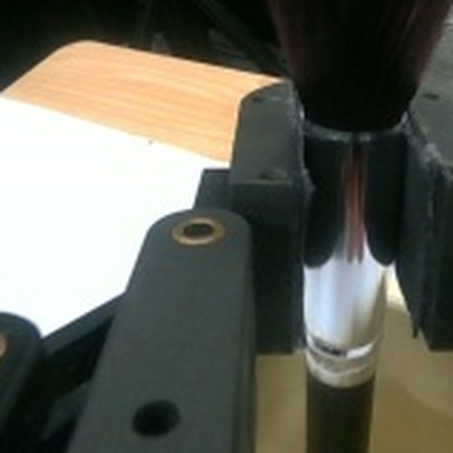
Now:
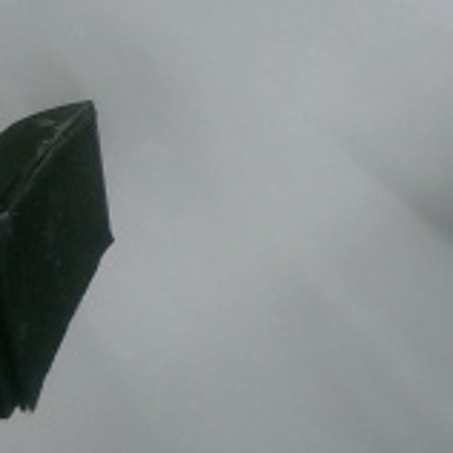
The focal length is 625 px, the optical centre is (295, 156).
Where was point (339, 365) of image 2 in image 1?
out of view
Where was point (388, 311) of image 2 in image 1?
out of view
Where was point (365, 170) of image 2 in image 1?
out of view
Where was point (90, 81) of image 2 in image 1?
out of view
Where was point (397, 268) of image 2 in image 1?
out of view
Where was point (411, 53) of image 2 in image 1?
hidden
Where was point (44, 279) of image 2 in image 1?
on the gripper
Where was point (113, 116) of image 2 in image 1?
out of view
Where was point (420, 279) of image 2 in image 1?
out of view
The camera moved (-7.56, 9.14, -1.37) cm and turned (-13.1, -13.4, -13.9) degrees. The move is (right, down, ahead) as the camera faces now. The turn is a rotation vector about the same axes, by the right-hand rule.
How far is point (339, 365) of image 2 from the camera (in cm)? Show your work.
Match in image 1: out of view, so can't triangulate
Depth by eye ≈ 19.9 cm
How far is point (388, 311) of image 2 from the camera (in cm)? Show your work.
Match in image 1: out of view, so can't triangulate
Depth by eye ≈ 20.7 cm
